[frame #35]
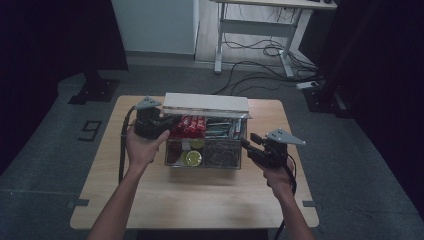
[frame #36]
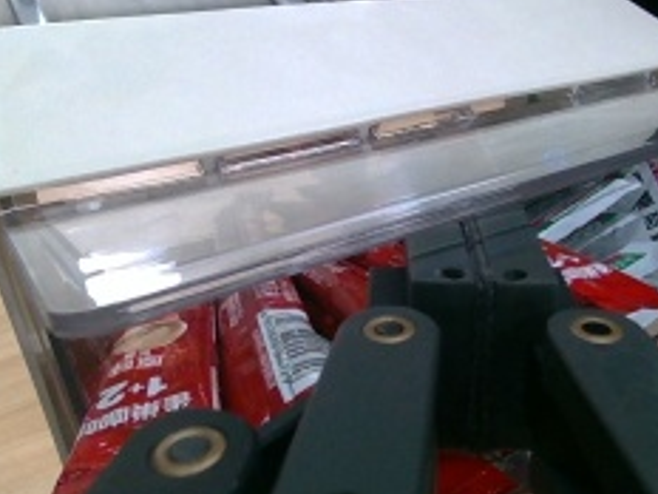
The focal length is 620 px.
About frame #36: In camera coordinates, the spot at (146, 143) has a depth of 0.150 m.
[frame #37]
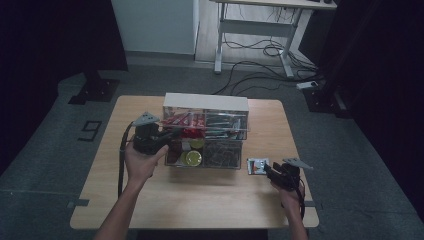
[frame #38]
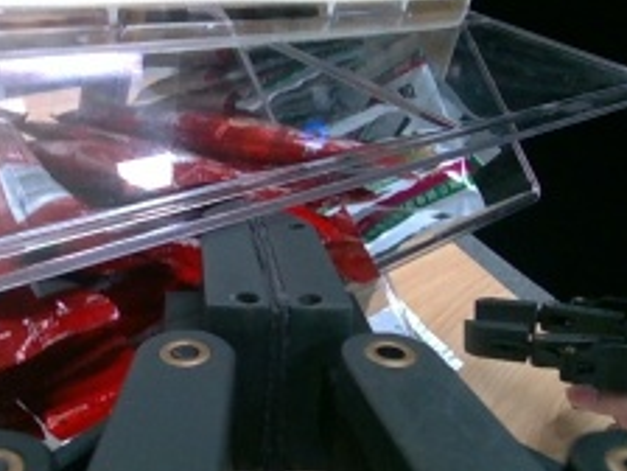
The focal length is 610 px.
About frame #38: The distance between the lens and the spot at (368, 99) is 0.246 m.
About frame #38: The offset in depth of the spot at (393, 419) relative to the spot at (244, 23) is -0.138 m.
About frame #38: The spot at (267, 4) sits 0.206 m from the camera.
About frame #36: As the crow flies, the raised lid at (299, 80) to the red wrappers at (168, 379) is 0.092 m.
